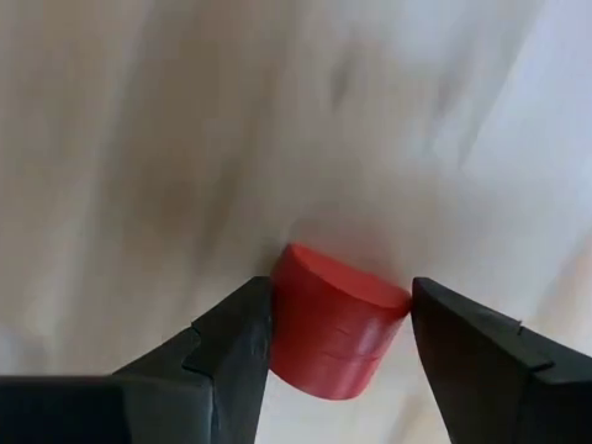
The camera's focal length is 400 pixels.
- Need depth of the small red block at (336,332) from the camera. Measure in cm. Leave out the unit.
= 9.7
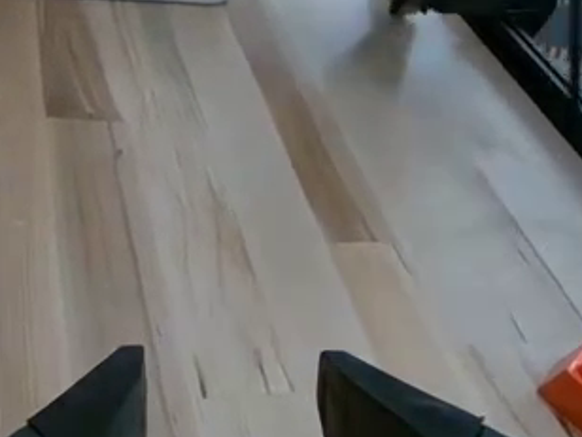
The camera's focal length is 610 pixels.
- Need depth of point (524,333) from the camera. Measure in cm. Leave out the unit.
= 31.9
